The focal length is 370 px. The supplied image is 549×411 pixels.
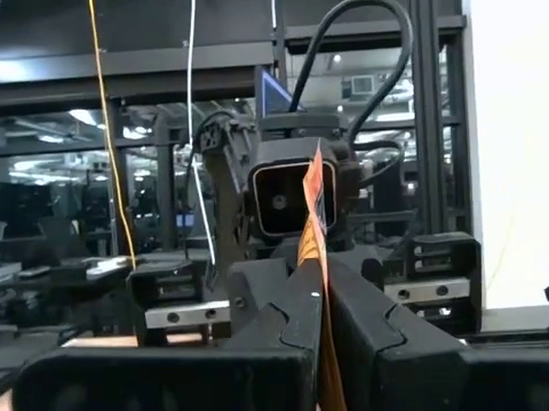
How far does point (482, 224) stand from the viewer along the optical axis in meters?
2.655

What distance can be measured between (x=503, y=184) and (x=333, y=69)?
5.706 ft

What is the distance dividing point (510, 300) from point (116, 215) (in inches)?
130.50

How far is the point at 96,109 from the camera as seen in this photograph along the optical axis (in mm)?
3239

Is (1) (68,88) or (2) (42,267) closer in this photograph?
(2) (42,267)

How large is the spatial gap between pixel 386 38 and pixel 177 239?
8.521ft

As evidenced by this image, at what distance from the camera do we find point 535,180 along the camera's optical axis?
2569 millimetres

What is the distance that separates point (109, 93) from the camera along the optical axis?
10.201 feet

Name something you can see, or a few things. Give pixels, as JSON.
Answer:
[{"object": "sachet", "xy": [315, 223]}]

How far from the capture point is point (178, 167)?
1128 millimetres

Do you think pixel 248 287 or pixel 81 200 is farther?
pixel 81 200

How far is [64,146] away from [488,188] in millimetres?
3574

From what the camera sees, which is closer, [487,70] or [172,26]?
[487,70]

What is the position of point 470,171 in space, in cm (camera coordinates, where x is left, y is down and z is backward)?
(-152.6, -26.2, -281.1)

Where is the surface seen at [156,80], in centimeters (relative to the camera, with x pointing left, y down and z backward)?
(97.6, -103.5, -310.0)

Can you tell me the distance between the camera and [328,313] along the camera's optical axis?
0.087 m

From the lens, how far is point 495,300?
2625mm

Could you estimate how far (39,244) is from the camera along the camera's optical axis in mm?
2056
